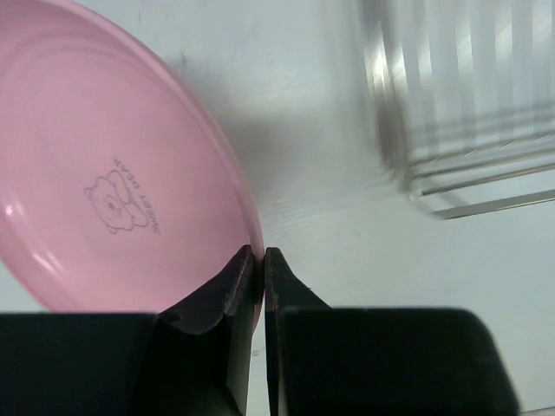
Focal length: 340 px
Of the pink plate at (x=114, y=172) and the table at (x=347, y=208), the one in front from the camera's view is the pink plate.
The distance between the lens and the point at (x=507, y=289) is 344 mm.
The camera's distance to the point at (x=170, y=280) comes out to 190 mm.
